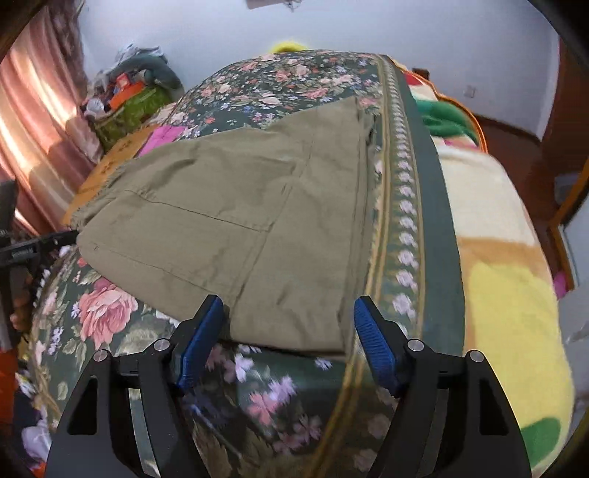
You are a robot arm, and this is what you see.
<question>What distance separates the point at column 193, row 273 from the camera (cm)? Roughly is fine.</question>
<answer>about 14 centimeters</answer>
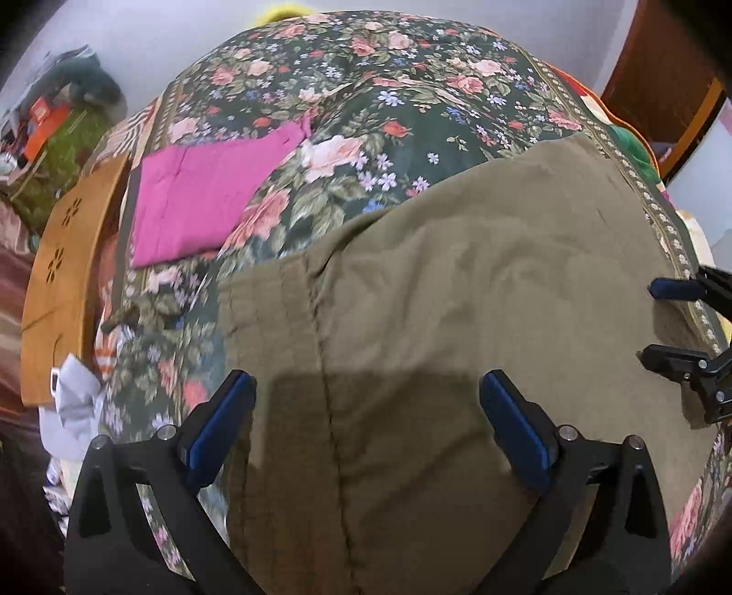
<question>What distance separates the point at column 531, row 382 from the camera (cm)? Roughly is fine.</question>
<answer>about 11 centimeters</answer>
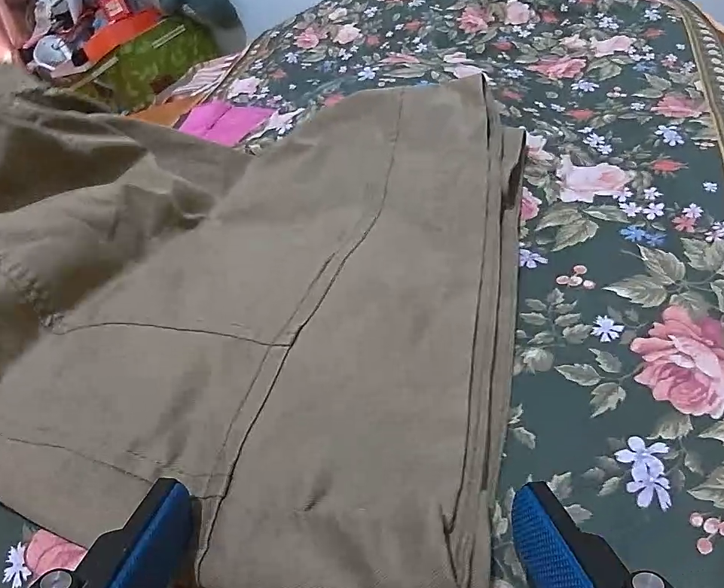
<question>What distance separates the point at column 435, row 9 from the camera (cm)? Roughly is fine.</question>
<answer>about 61 centimeters</answer>
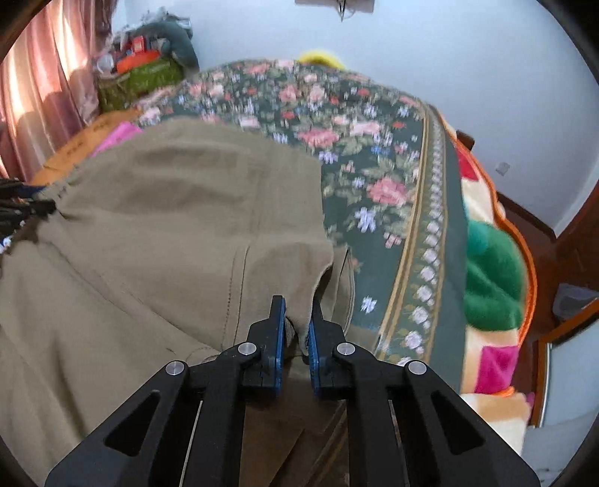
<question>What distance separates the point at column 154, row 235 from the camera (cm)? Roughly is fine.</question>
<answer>about 15 centimeters</answer>
